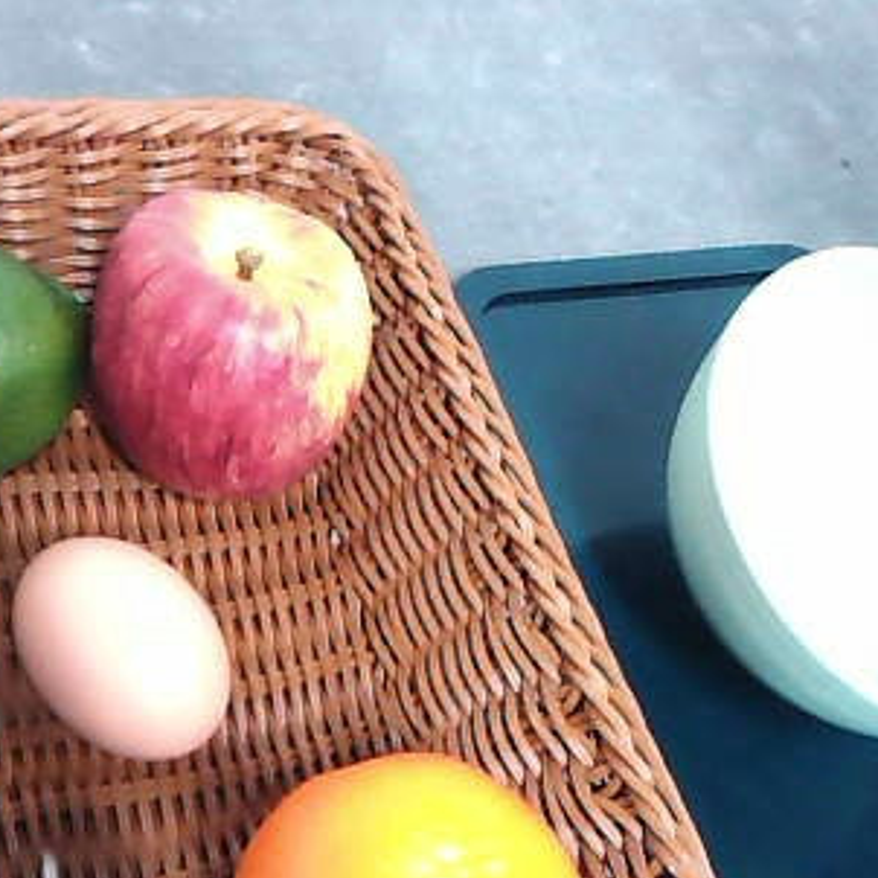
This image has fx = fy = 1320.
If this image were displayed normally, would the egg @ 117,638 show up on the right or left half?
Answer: left
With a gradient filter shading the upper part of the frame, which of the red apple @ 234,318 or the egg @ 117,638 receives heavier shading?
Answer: the red apple
